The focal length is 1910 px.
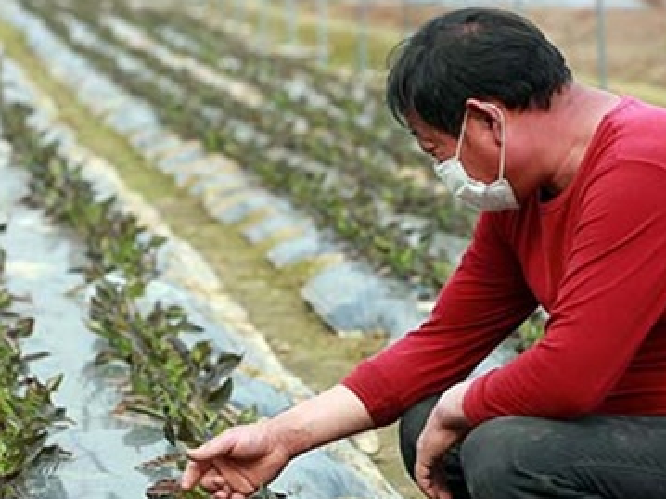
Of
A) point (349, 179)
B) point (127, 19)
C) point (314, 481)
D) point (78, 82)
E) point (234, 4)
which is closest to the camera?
point (314, 481)

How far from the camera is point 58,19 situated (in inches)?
863

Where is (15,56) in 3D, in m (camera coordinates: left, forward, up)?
(3.19, 19.18, 1.94)

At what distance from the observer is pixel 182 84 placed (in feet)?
47.1

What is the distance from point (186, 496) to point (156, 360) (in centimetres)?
148

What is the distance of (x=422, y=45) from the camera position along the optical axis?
319cm

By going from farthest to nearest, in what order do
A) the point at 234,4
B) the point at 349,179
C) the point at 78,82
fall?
the point at 234,4 > the point at 78,82 > the point at 349,179

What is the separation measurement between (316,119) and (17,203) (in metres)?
3.57

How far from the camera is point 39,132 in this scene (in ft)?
36.6

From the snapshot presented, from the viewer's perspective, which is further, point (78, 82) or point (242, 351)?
point (78, 82)

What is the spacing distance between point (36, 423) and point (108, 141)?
8.54m

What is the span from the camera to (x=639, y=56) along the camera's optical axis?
16.7 metres

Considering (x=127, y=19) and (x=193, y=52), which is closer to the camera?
(x=193, y=52)

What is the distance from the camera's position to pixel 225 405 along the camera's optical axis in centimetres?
492

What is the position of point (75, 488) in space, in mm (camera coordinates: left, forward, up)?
(575, 4243, -534)

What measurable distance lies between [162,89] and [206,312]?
7.55 metres

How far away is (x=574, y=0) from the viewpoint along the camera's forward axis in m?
20.4

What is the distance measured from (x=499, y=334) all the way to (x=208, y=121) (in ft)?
27.9

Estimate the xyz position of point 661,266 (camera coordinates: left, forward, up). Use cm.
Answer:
(-54, 313, -3)

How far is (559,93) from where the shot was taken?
325 centimetres

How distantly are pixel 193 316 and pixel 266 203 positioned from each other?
9.75ft

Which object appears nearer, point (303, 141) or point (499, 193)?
point (499, 193)

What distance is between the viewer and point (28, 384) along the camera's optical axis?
479 centimetres
